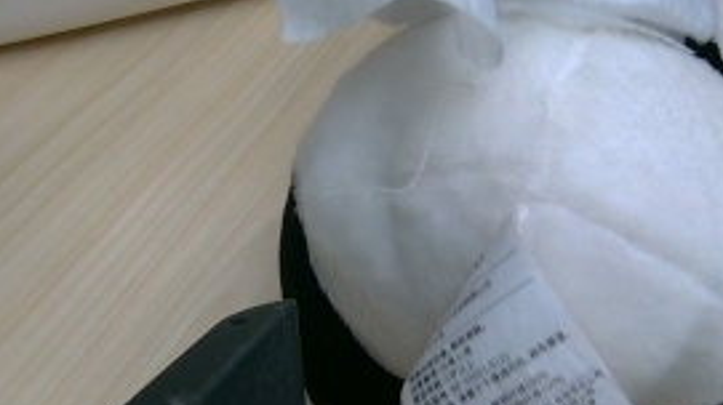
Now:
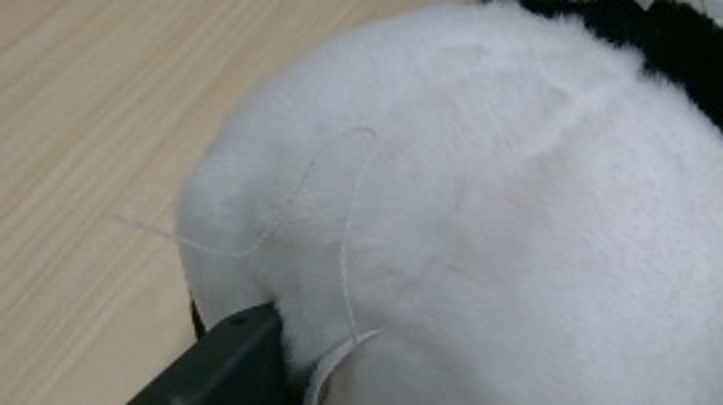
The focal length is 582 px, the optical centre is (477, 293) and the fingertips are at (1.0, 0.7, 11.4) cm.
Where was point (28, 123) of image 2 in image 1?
[114, 160]
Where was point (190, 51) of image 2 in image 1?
[248, 98]
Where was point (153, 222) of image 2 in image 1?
[226, 239]
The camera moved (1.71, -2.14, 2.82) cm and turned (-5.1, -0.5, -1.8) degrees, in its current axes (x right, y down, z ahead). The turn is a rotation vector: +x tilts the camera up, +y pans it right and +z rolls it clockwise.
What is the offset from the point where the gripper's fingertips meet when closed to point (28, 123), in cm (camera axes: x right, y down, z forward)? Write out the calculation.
In image 1: (114, 160)
Lens distortion: small
Corrected for the turn = (114, 160) rotated by (5.1, 0.5, 1.8) degrees = (117, 93)
Parallax in x = 117 − 28 = 89 px
Pixels from centre = 117 − 477 = -360 px
Depth = (focal length × move right − pixels from centre × move ahead) ÷ parallax = (582 × 1.71 − (-360) × 2.82) ÷ 89 = (995.22 − (-1015.2)) ÷ 89 = 2010.42 ÷ 89 = 22.6 cm
Right of the camera ≈ -17.7 cm
Down from the camera ≈ -6.7 cm
From the fingertips = (right, down, depth) − fingertips = (-17.7, -6.7, 22.6) − (1.0, 0.7, 11.4) = (-18.7, -7.4, 11.2) cm
Would the fingertips close on that exact spot? no
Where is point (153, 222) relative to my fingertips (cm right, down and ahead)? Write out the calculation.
In image 1: (226, 239)
Lens distortion: small
Corrected for the turn = (226, 239) rotated by (5.1, 0.5, 1.8) degrees = (231, 179)
Parallax in x = 231 − 153 = 78 px
Pixels from centre = 231 − 477 = -246 px
Depth = (focal length × move right − pixels from centre × move ahead) ÷ parallax = (582 × 1.71 − (-246) × 2.82) ÷ 78 = (995.22 − (-693.72)) ÷ 78 = 1688.94 ÷ 78 = 21.7 cm
Right of the camera = (x − centre x) × depth ÷ focal length = (153 − 477) × 21.7 ÷ 582 = -12.1 cm
Down from the camera = (y − centre y) × depth ÷ focal length = (222 − 293) × 21.7 ÷ 582 = -2.6 cm
From the fingertips = (right, down, depth) − fingertips = (-12.1, -2.6, 21.7) − (1.0, 0.7, 11.4) = (-13.1, -3.3, 10.3) cm
Would the fingertips close on that exact spot? no
